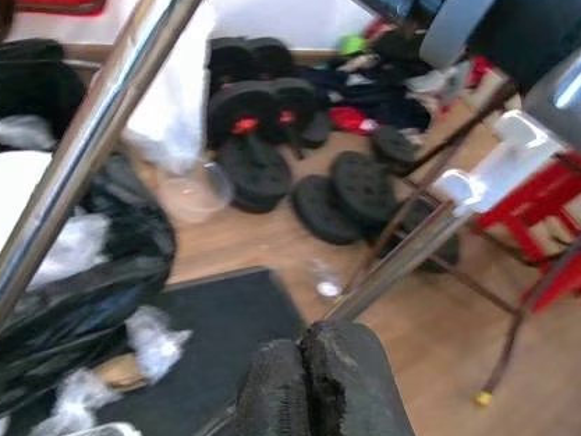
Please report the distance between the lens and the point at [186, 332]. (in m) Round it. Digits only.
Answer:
0.89
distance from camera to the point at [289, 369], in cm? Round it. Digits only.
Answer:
9
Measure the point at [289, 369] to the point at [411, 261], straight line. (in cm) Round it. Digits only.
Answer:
28
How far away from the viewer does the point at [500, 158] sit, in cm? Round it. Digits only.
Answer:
31
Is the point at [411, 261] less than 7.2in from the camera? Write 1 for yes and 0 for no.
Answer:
0
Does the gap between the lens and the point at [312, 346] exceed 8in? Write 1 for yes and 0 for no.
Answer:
0
